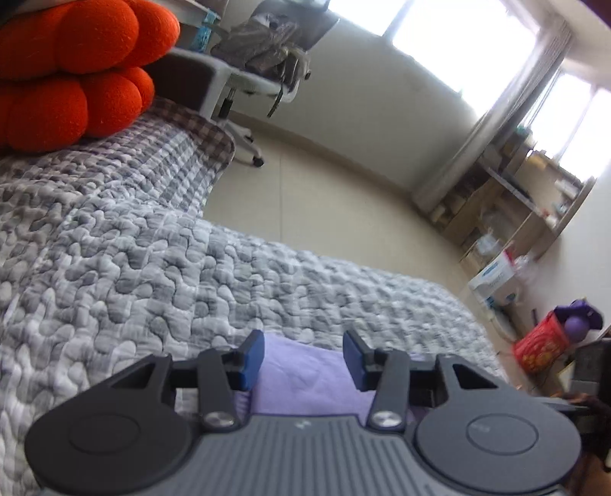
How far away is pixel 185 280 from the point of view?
8.51 inches

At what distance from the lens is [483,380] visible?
0.244ft

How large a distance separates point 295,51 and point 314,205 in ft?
2.670

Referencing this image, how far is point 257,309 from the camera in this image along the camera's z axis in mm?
238

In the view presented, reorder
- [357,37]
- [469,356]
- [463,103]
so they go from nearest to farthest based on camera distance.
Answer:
[469,356] < [357,37] < [463,103]

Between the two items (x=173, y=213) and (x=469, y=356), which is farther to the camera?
(x=469, y=356)

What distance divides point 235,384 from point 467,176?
8.295 ft

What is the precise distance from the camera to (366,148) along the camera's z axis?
6.756ft

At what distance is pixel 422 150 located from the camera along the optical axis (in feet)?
6.783

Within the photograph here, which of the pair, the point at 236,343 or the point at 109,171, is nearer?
the point at 236,343

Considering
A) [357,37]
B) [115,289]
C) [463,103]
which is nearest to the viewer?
[115,289]

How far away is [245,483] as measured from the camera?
4.0 centimetres

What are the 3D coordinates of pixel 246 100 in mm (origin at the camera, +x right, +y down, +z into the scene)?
(-395, -1203, 1754)

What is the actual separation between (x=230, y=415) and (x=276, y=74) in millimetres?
1505

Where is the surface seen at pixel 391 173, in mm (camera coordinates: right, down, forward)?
(735, -791, 2203)

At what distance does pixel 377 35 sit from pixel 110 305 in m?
2.237

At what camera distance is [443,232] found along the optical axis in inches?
85.99

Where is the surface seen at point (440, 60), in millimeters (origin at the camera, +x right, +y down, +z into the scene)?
(1088, -1645, 1599)

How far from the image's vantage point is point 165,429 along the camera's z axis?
0.053m

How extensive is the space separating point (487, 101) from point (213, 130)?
8.074ft

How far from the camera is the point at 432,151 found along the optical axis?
2.073 meters

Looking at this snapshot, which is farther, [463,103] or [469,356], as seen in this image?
[463,103]

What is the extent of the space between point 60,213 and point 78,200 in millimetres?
26
